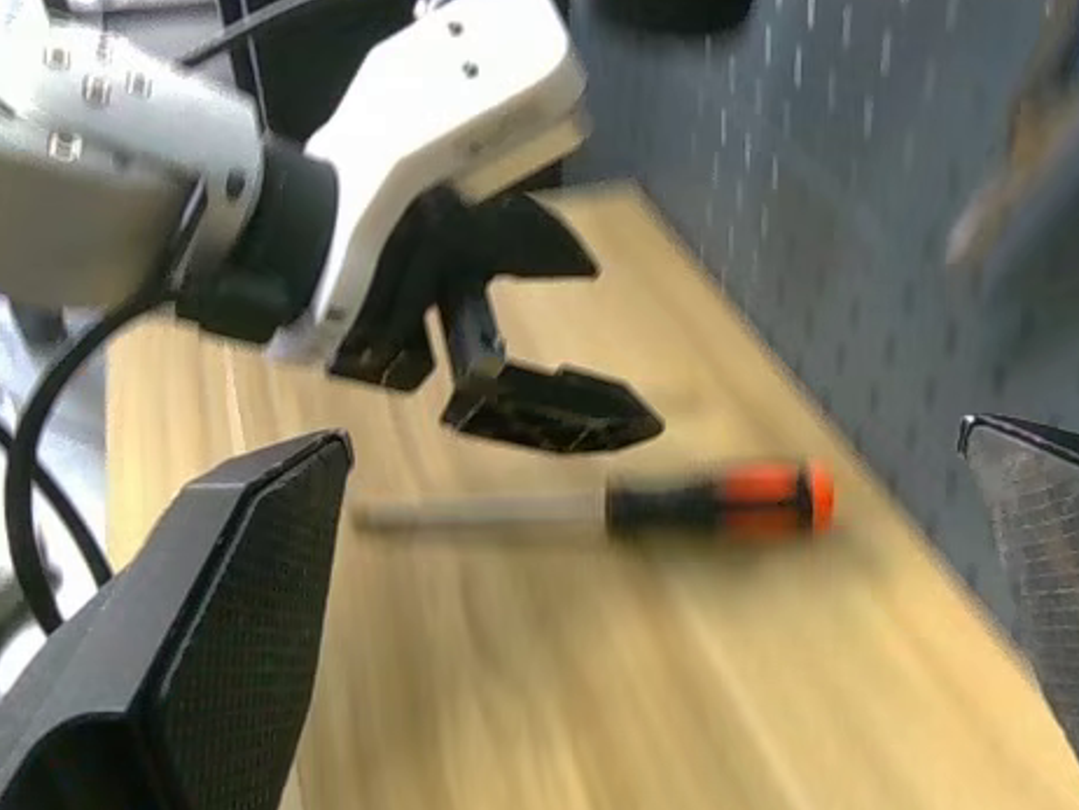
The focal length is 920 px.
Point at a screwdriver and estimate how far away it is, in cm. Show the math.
Location: (755, 498)
Edge pixels: (440, 500), (832, 500)
Apparent span = 832 - 440 = 392 px
Real span ≈ 15.5 cm
Distance from the camera = focal length · real span / apparent span = 920 · 15.5 / 392 = 36.4 cm
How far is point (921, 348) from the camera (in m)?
0.37
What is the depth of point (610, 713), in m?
0.31
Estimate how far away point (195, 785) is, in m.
0.07
